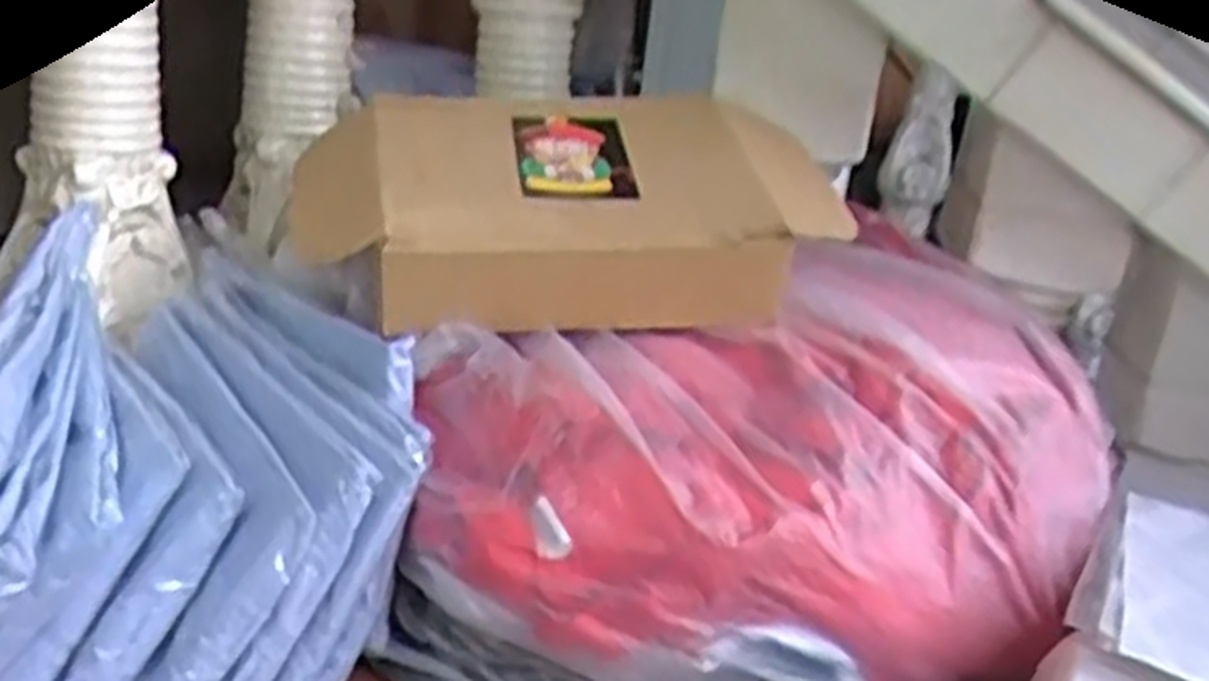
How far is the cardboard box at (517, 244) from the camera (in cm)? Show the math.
Edge pixels: (287, 212), (852, 216)
Actual size ≈ 40.2 cm
Apparent size = √((852 - 287)² + (216 - 212)²) = 565 px
Focal length ≈ 1200 px
Distance from the camera = focal length · actual size / apparent size = 1200 · 40.2 / 565 = 85.4 cm
